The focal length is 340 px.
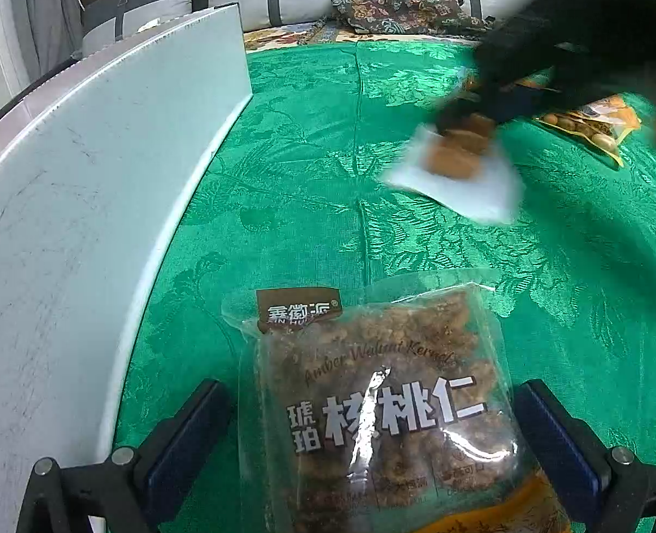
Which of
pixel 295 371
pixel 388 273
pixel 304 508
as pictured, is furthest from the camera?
pixel 388 273

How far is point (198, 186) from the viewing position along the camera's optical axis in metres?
0.202

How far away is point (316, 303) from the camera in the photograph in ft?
0.393

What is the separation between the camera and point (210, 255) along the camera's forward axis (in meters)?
0.161

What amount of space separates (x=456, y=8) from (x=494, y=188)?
2.818 feet

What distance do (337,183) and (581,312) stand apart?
0.469 feet

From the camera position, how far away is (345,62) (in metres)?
0.343

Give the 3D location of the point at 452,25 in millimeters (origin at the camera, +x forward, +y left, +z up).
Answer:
(700, -309, 666)

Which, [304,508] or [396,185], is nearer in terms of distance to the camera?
[304,508]

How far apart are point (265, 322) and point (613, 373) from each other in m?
0.142

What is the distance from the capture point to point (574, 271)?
0.132 metres

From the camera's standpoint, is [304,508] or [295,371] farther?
[295,371]

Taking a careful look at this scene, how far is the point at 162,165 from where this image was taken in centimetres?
16.2

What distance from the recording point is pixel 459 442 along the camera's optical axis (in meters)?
0.081

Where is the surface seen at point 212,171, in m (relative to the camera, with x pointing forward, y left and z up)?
(0.211, 0.079, 0.064)

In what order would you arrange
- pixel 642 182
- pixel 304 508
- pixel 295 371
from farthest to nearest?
pixel 642 182
pixel 295 371
pixel 304 508

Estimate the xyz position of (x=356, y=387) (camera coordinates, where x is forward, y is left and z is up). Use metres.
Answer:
(0.092, -0.008, -0.035)

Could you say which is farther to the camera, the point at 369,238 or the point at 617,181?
the point at 617,181

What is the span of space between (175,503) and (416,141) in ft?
0.749

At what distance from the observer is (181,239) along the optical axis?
0.172m

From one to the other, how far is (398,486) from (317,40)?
89.8 centimetres

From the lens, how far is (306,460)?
3.31 inches

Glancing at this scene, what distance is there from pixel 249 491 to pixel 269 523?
0.014 meters
